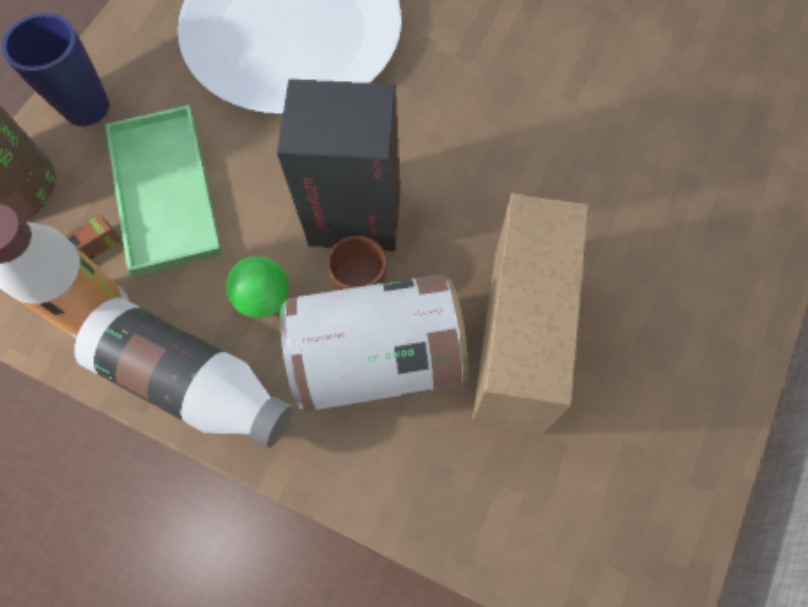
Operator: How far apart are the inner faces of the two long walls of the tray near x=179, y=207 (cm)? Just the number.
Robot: 6
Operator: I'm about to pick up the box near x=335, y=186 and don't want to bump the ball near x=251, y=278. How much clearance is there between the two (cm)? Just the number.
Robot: 3
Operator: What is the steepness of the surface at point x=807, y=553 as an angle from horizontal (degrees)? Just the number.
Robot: 90
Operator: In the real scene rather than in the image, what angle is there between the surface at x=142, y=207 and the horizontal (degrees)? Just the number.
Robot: 0
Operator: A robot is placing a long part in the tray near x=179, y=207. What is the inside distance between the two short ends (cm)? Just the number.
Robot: 13
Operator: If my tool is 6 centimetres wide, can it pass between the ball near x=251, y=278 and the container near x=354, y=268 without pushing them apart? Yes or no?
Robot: no
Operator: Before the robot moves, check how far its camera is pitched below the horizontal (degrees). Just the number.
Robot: 68
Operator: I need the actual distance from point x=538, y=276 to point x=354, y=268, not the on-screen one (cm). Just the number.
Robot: 15
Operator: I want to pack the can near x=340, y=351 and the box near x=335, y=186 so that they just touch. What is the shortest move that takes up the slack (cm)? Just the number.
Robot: 4
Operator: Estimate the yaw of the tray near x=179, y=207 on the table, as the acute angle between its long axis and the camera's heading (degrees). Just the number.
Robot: 13
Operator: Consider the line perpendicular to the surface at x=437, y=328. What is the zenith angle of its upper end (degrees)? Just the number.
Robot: 16
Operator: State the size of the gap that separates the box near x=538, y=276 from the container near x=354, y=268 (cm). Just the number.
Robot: 8
